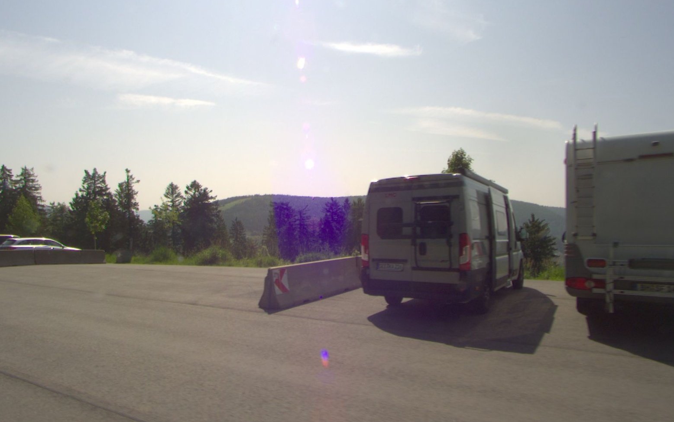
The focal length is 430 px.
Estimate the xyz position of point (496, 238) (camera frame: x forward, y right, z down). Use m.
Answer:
(8.21, 3.00, 0.51)

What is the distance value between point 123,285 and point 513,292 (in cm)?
1088

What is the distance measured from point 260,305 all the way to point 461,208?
4.40 meters

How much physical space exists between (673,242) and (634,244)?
0.44m

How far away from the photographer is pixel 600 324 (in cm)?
728

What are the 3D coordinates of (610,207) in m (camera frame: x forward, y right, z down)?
(6.55, 4.03, -0.04)

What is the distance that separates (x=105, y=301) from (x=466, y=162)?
44.5ft

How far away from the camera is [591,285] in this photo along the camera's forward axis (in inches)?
258

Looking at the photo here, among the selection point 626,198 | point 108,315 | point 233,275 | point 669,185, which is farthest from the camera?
point 233,275

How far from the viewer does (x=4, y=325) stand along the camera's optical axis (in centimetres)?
672

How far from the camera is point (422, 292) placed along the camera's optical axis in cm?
747

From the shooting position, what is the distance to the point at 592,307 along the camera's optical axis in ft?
28.1

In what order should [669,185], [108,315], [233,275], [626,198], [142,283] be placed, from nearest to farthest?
[669,185] < [626,198] < [108,315] < [142,283] < [233,275]

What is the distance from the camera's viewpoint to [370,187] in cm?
814

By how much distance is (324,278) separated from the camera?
1040 cm

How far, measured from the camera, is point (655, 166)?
6.35 metres

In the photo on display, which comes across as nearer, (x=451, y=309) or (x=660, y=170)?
(x=660, y=170)

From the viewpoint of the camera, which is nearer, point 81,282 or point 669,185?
point 669,185

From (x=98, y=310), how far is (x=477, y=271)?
7.30 metres

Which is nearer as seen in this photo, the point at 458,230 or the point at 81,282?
the point at 458,230

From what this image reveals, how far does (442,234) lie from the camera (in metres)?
7.37

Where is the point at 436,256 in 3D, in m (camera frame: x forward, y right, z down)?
(7.39, 1.70, 0.76)

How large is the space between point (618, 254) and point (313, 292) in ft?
19.1
